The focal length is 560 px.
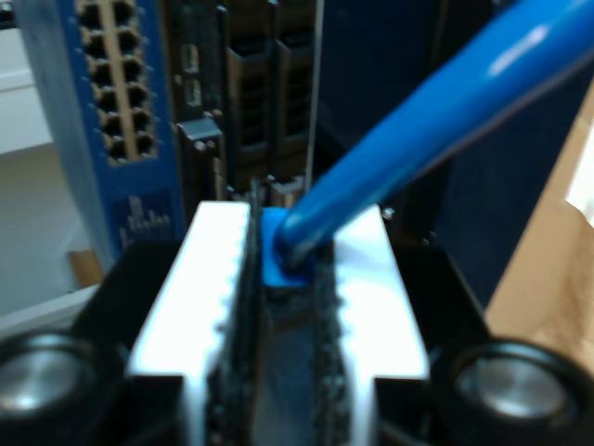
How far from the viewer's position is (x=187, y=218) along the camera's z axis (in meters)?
0.345

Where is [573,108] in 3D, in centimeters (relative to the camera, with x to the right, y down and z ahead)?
(15.9, -6.6, 33.6)

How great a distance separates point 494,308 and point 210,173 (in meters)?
0.230

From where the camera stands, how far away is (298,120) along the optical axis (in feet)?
1.109

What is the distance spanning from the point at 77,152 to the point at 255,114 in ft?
0.368

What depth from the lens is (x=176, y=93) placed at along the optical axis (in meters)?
0.297

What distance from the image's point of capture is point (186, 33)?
0.281 metres

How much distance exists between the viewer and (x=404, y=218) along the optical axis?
1.595 feet

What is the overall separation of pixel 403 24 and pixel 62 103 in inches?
9.65

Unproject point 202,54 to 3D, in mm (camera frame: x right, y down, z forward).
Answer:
(-51, -85, 289)

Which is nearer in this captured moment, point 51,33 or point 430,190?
point 51,33

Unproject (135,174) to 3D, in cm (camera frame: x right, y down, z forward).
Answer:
(-9.4, -2.6, 31.8)

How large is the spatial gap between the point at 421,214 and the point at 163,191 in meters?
0.245

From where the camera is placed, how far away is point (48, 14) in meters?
0.278

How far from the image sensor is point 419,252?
94 millimetres

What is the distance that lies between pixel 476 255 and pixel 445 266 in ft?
1.284

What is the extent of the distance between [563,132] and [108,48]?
26.5 cm

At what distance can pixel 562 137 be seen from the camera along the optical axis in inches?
13.75

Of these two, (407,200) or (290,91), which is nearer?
(290,91)

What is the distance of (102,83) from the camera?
0.282 meters
